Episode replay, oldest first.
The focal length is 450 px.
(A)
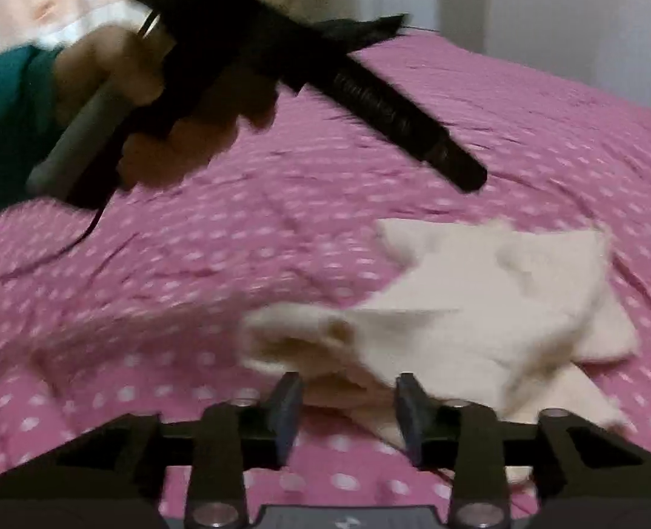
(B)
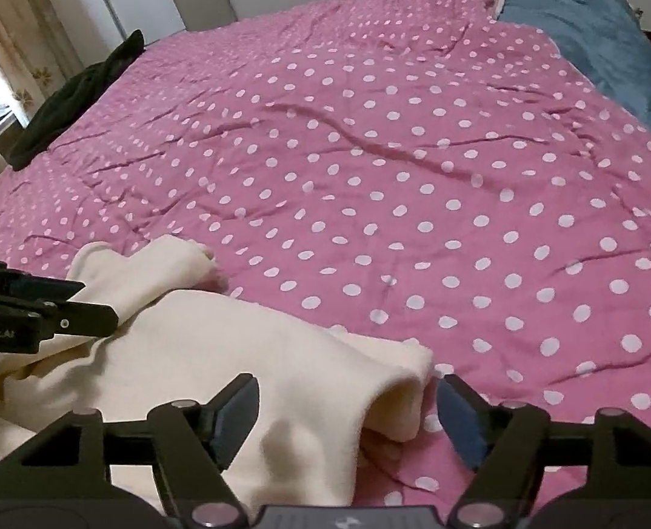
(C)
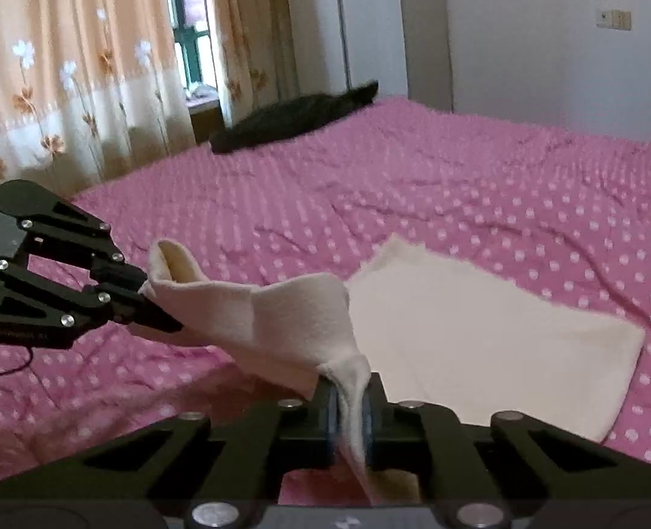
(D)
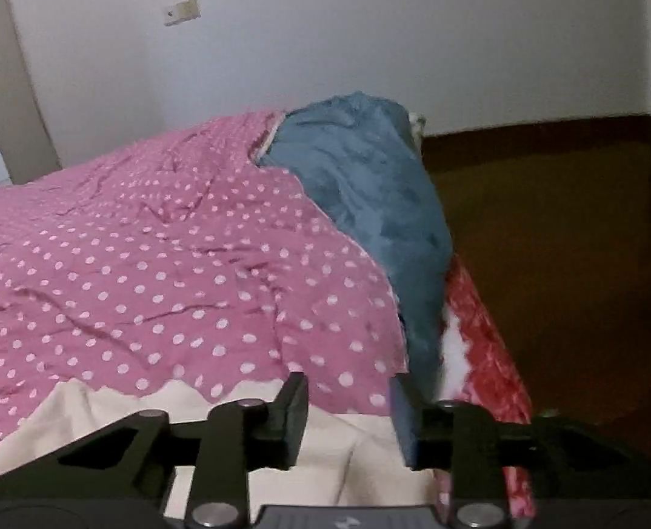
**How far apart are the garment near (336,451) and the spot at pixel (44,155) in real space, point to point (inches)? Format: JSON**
{"result_in": 90.3}

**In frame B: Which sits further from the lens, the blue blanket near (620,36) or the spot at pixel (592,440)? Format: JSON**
{"result": "blue blanket near (620,36)"}

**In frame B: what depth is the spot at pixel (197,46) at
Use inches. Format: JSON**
{"result_in": 39.9}

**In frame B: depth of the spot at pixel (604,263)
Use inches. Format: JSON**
{"result_in": 8.2}

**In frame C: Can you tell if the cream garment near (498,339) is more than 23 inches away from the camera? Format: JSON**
{"result": false}

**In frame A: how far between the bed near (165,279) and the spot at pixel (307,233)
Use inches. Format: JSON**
{"result_in": 5.8}

